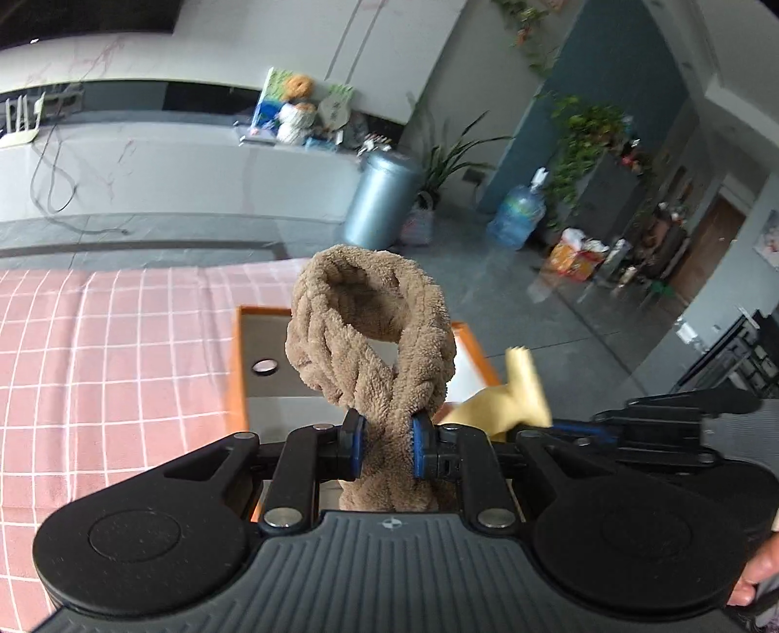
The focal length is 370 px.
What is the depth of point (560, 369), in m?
1.399
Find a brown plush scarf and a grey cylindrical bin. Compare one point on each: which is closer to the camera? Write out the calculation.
Brown plush scarf: pixel (353, 295), depth ≈ 18.4 cm
Grey cylindrical bin: pixel (390, 181), depth ≈ 131.8 cm
Compare the depths: 18.4 < 131.8
Closer: brown plush scarf
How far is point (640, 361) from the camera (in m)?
1.881
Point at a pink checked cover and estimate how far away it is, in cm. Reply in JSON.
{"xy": [115, 363], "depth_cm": 27.6}
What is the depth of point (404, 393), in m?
0.139
